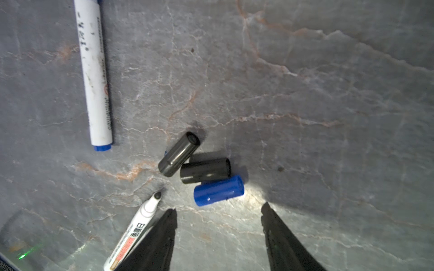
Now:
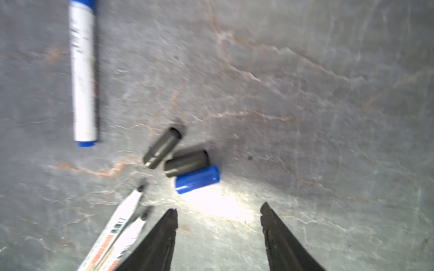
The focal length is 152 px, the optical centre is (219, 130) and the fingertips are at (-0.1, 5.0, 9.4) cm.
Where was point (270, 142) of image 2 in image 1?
[306, 152]
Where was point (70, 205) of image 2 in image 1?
[93, 203]
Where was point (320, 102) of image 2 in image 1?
[381, 103]
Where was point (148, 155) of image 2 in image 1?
[164, 162]
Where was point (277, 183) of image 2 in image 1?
[314, 199]
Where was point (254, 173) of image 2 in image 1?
[285, 186]
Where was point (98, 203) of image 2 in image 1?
[119, 204]
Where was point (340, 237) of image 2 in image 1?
[392, 267]
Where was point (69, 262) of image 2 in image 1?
[97, 253]
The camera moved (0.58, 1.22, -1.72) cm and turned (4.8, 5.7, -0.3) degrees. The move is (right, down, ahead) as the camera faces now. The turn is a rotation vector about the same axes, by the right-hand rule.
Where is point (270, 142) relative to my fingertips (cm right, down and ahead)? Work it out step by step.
In image 1: (306, 152)
Lens distortion: small
Corrected for the turn = (306, 152) rotated by (-4.8, -5.7, 0.3) degrees = (288, 164)
Parallax in y = 164 - 142 = 22 px
Pixels from centre = 164 - 130 = 34 px
Depth = (focal length * move down - pixels from centre * move ahead) / parallax = (152 * 1.22 - 34 * (-1.72)) / 22 = (185.44 - (-58.48)) / 22 = 243.92 / 22 = 11.1 cm
Right of the camera = (x - centre x) * depth / focal length = (270 - 219) * 11.1 / 152 = 3.7 cm
Down from the camera = (y - centre y) * depth / focal length = (142 - 130) * 11.1 / 152 = 0.9 cm
Offset = (right, down, depth) - fingertips = (3.7, 0.9, 11.1) - (-0.1, 5.0, 9.4) = (3.8, -4.1, 1.7) cm
Between the fingers? no
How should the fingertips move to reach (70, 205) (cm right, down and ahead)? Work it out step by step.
In image 1: (93, 203)
Lens distortion: small
Corrected for the turn = (93, 203) rotated by (-4.8, -5.7, 0.3) degrees = (57, 227)
Parallax in y = 227 - 205 = 22 px
Pixels from centre = 227 - 130 = 97 px
Depth = (focal length * move down - pixels from centre * move ahead) / parallax = (152 * 1.22 - 97 * (-1.72)) / 22 = (185.44 - (-166.84)) / 22 = 352.28 / 22 = 16.0 cm
Right of the camera ~ -15.7 cm
Down from the camera ~ 7.4 cm
Offset = (right, down, depth) - fingertips = (-15.7, 7.4, 16.0) - (-0.1, 5.0, 9.4) = (-15.6, 2.4, 6.6) cm
Between the fingers? no
